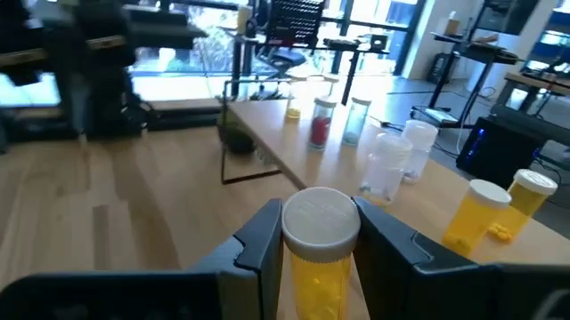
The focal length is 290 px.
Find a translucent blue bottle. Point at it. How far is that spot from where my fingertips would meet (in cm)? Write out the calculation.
Where the fingertips would meet: at (319, 210), depth: about 10.9 cm
Translucent blue bottle: at (361, 103), depth: about 33.8 cm
Forward = object depth - fingertip depth = 33.8 - 10.9 = 22.9 cm
Right of the fingertips: about 7.2 cm
Down from the fingertips: about -8.6 cm
Total distance = sqrt(forward^2 + right^2 + down^2) = sqrt(22.9^2 + 7.2^2 + (-8.6)^2) = 25.5 cm
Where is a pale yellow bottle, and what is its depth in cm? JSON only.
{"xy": [321, 219], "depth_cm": 9.0}
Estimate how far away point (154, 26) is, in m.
0.883
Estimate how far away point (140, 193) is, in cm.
44.5
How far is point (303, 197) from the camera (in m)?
0.097
